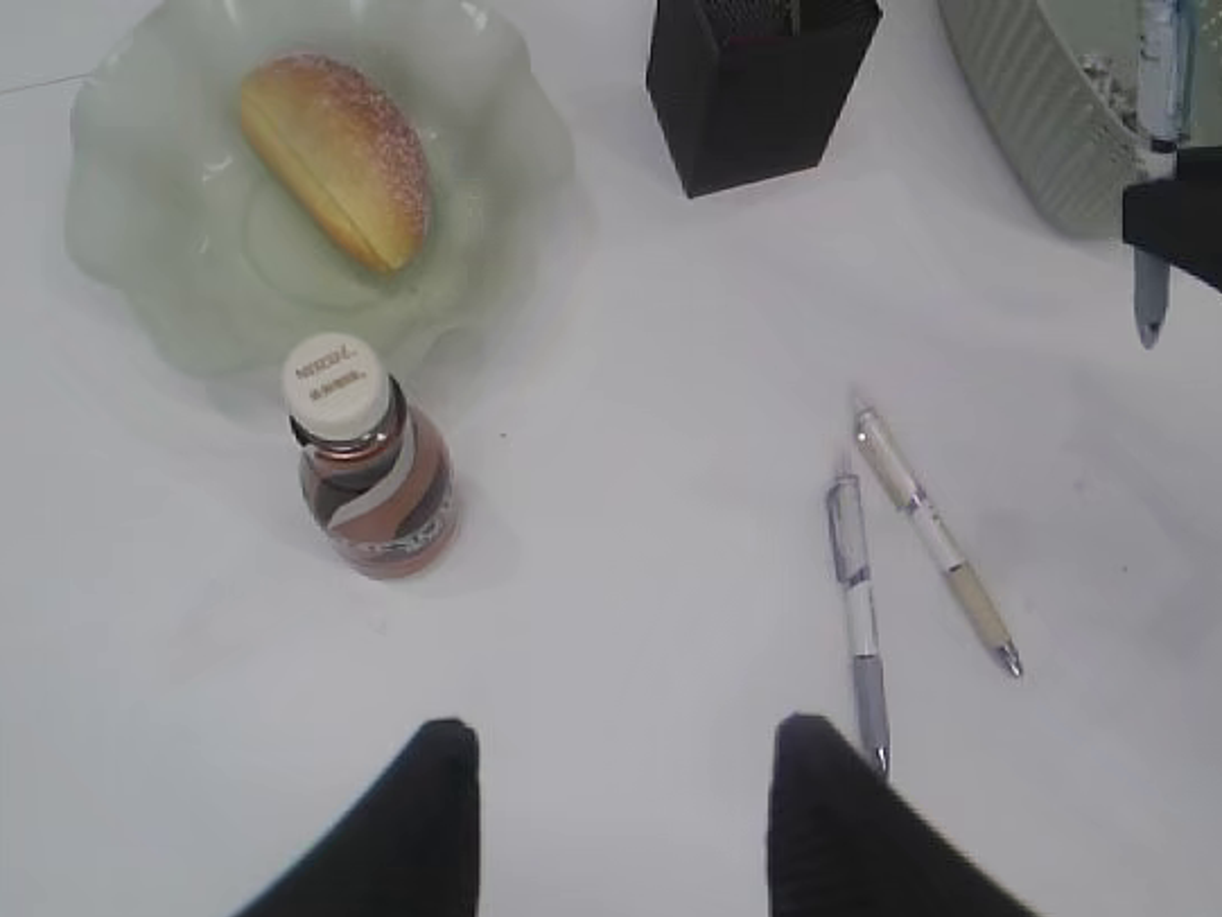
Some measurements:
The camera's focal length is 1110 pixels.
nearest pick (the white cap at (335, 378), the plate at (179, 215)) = white cap
